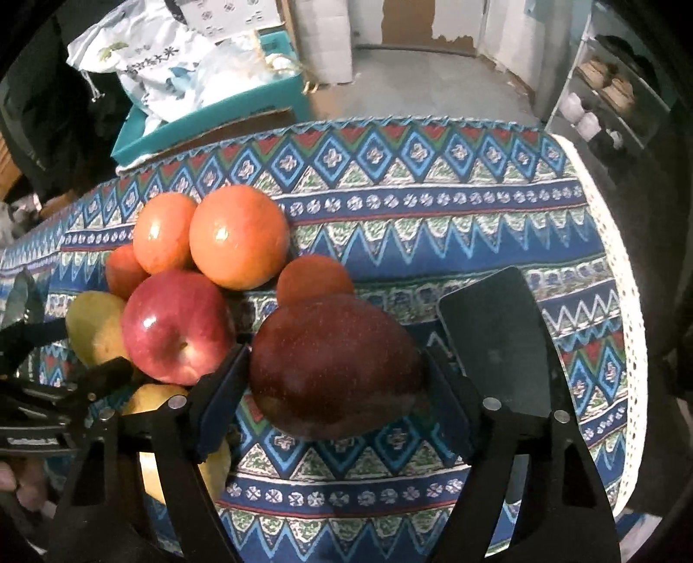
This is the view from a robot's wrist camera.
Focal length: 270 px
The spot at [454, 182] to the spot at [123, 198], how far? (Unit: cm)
33.1 centimetres.

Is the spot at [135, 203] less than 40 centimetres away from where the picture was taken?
Yes.

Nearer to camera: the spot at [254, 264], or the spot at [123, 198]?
The spot at [254, 264].

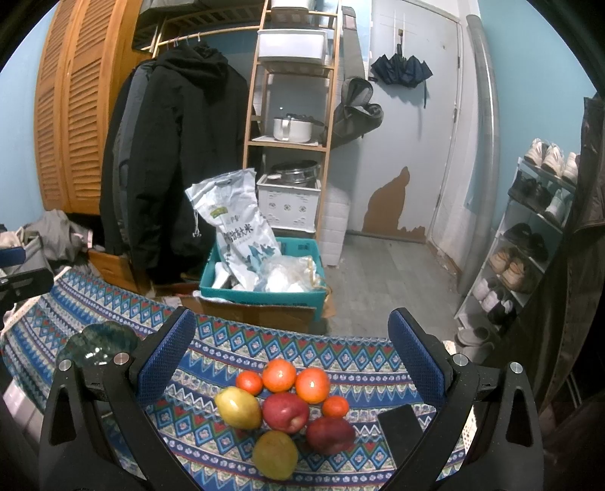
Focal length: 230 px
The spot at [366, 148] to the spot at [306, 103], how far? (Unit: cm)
67.4 centimetres.

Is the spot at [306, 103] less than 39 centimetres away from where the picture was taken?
No.

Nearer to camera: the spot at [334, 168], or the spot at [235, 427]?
The spot at [235, 427].

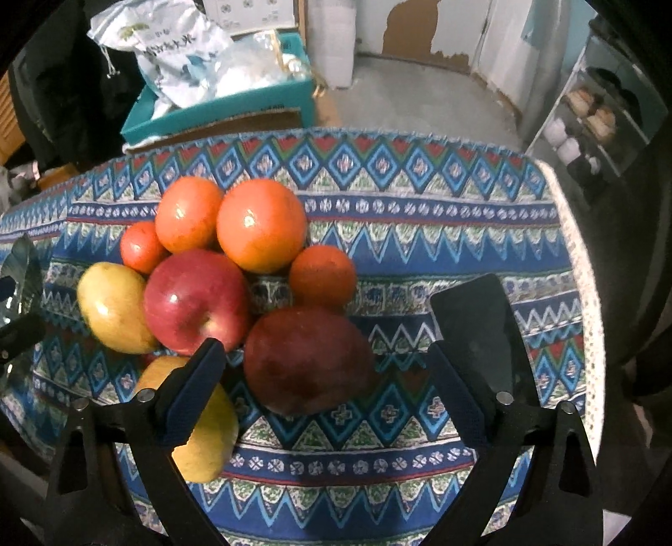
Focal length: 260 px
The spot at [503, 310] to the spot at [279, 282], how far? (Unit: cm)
18.4 centimetres.

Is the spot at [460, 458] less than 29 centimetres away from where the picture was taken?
Yes.

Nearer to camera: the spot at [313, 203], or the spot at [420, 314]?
The spot at [420, 314].

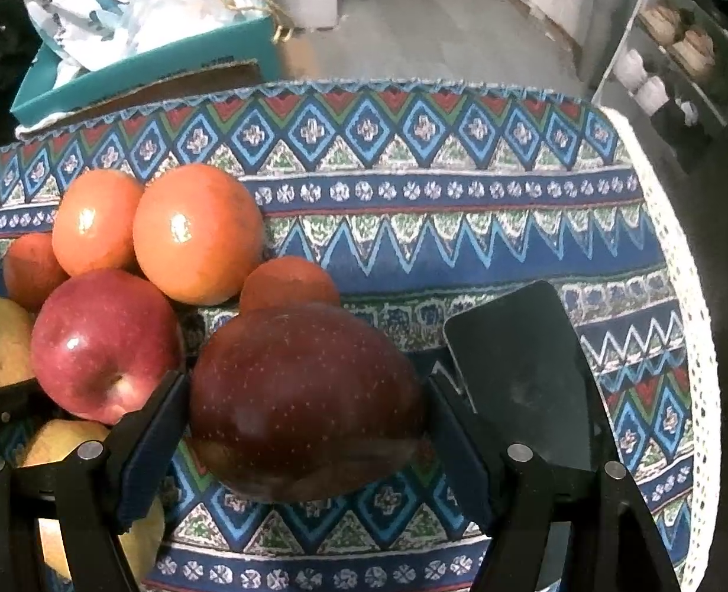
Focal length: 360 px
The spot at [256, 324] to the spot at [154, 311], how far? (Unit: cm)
6.6 centimetres.

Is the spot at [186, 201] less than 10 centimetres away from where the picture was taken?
No.

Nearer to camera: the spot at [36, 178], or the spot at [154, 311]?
The spot at [154, 311].

